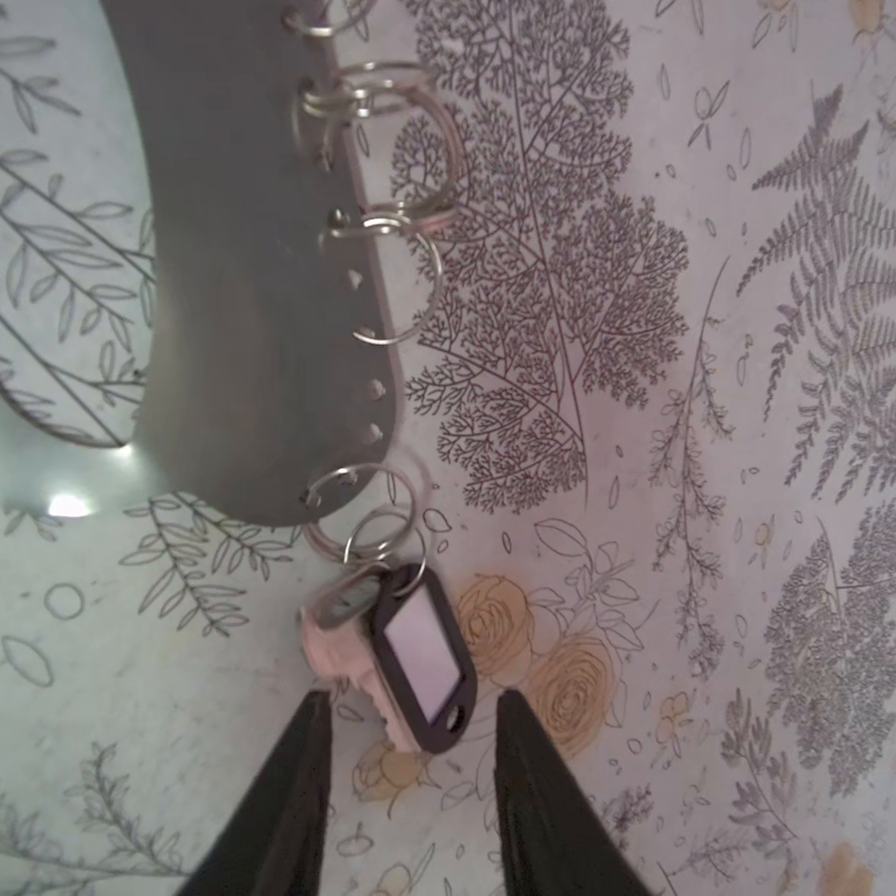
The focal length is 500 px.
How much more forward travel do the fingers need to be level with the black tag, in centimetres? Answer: 2.2 cm
